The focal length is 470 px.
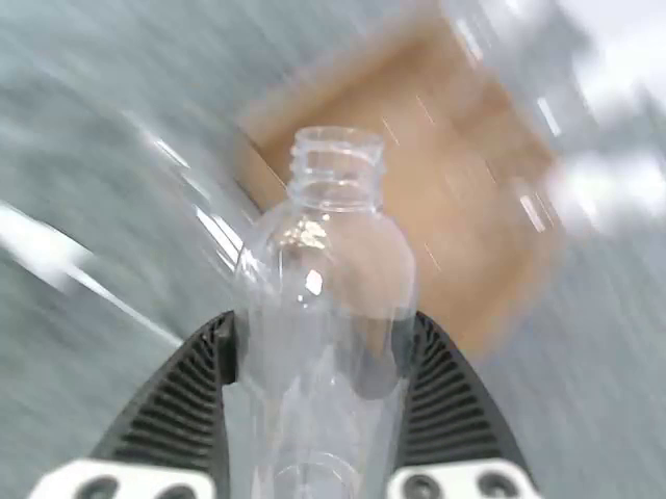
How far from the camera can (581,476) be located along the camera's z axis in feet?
0.968

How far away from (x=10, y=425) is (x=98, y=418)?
0.120 feet

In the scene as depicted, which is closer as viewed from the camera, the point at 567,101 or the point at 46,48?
the point at 46,48

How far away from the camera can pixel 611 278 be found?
1.115ft

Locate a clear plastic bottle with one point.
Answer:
[330,260]

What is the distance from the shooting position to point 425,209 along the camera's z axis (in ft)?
0.997

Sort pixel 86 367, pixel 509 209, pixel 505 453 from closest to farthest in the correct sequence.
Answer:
pixel 505 453
pixel 86 367
pixel 509 209

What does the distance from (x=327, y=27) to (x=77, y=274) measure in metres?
0.214

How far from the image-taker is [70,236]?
0.780 feet

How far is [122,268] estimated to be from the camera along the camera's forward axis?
0.242m

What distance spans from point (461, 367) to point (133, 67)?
0.251 meters

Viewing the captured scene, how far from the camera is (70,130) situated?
0.815 ft

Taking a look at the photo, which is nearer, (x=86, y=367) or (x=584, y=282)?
(x=86, y=367)

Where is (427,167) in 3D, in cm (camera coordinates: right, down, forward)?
(5.6, -5.5, 31.0)

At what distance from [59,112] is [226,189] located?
0.093 metres

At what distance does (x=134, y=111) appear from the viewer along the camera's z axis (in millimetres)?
261

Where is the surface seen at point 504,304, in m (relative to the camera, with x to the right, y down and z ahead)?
(0.103, 0.034, 0.299)

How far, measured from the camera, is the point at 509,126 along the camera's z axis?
0.322 meters
